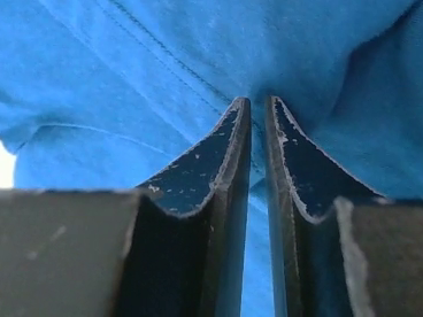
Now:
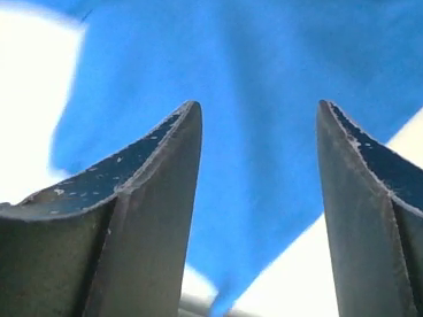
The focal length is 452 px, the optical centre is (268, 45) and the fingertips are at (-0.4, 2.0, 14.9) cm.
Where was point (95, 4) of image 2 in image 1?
[29, 136]
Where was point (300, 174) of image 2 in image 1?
out of view
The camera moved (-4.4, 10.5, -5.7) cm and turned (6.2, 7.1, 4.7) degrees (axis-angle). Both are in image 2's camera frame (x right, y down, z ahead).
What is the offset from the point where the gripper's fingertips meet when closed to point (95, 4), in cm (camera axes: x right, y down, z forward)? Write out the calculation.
Same point in image 1: (29, 136)
Lens distortion: small
Without the rotation = (29, 136) rotated by (-6.2, -7.1, -4.7) degrees = (-46, 222)
Parallax in y = 222 - 4 = 218 px
Pixels from centre = 222 - 45 = 177 px
Depth = (focal length · move down - pixels from centre · move ahead) / parallax = (452 · 10.5 - 177 · (-5.7)) / 218 = (4746 - (-1008.9)) / 218 = 5754.9 / 218 = 26.4 cm
Right of the camera = (x - centre x) · depth / focal length = (95 - 268) · 26.4 / 452 = -10.1 cm
Down from the camera = (y - centre y) · depth / focal length = (4 - 45) · 26.4 / 452 = -2.4 cm
Offset = (right, down, depth) - fingertips = (-10.1, -2.4, 26.4) - (-0.4, 2.0, 14.9) = (-9.7, -4.4, 11.5) cm
If I closed now, would that point be between the fingertips? no
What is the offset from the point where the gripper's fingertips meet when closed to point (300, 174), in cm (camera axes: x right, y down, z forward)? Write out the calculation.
Same point in image 1: out of view, so can't triangulate
Depth ≈ 24.2 cm
Right of the camera = (x - centre x) · depth / focal length = (300 - 268) · 24.2 / 452 = 1.7 cm
Down from the camera = (y - centre y) · depth / focal length = (174 - 45) · 24.2 / 452 = 6.9 cm
Offset = (right, down, depth) - fingertips = (1.7, 6.9, 24.2) - (-0.4, 2.0, 14.9) = (2.1, 4.9, 9.3) cm
If I closed now, would that point be between the fingertips? no
